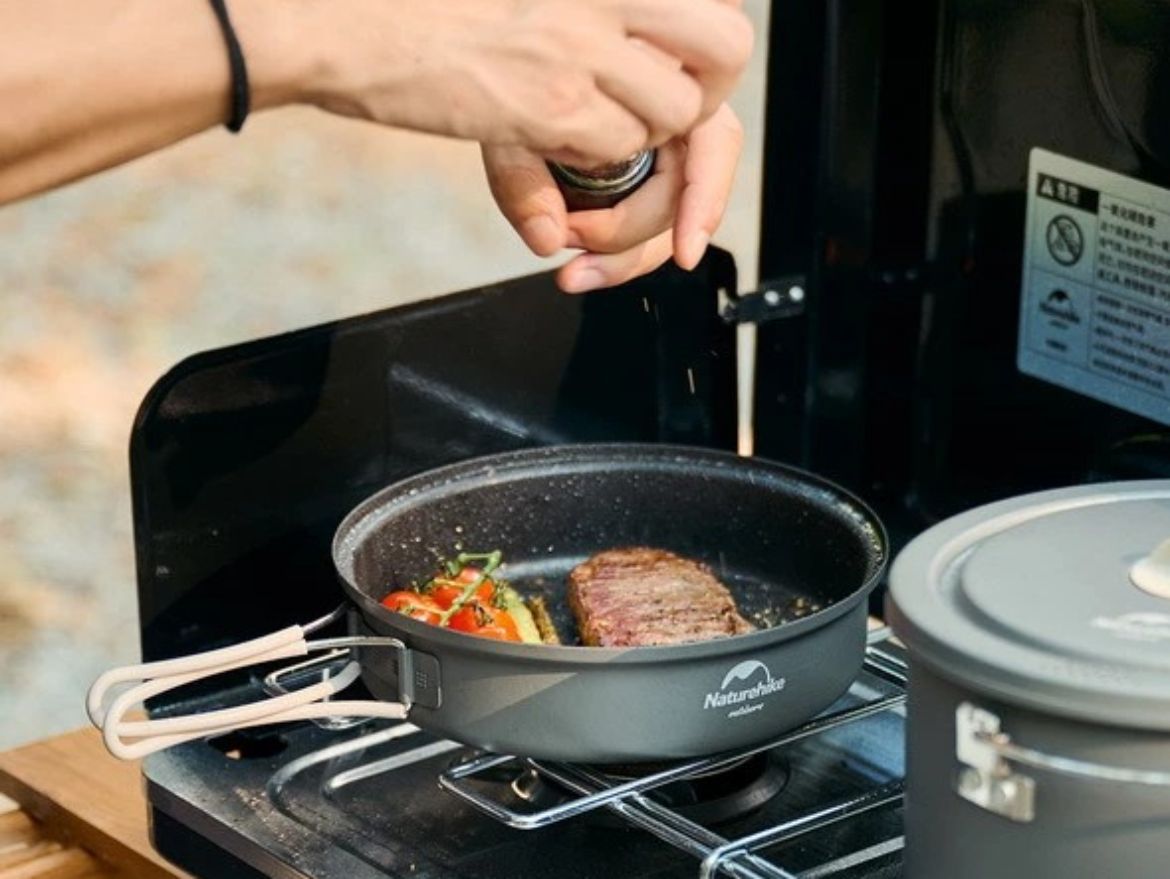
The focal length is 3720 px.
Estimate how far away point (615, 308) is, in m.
1.612
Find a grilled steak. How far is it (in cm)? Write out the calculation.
Location: (649, 600)
Endpoints: (568, 592), (748, 622)
Apparent size = √((748 - 568)² + (622 - 592)²) = 182 px
Actual size ≈ 7.2 cm
Distance = focal length · actual size / apparent size = 3720 · 7.2 / 182 = 147.2 cm
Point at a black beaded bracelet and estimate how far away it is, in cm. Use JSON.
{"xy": [225, 32], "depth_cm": 124.1}
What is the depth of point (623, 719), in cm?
132.9
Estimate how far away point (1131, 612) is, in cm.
117.8
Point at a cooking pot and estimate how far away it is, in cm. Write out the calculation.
Location: (564, 683)
Endpoints: (94, 689), (885, 558)
Apparent size = √((885 - 94)² + (689 - 558)²) = 802 px
Actual size ≈ 30.9 cm
Distance = focal length · actual size / apparent size = 3720 · 30.9 / 802 = 143.3 cm
